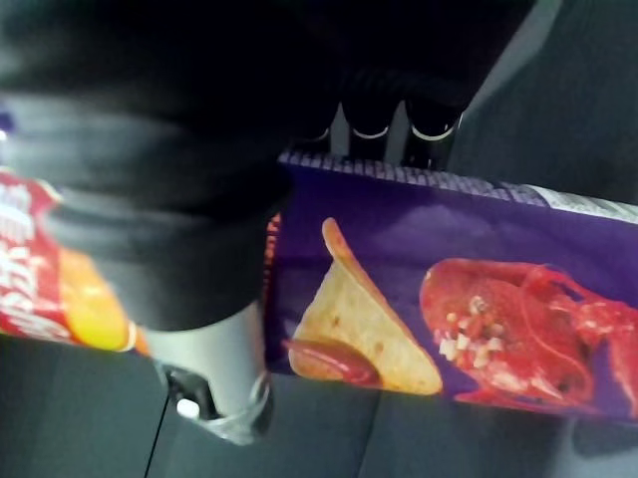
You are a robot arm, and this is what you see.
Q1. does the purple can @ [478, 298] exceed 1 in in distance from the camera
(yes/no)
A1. Yes

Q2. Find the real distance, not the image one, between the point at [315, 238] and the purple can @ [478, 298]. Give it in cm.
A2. 4.9

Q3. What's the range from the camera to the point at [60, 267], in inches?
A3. 3.1

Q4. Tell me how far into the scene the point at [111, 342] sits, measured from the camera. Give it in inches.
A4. 3.4

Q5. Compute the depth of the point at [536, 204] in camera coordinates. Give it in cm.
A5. 8.7

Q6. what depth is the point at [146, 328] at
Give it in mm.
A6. 65

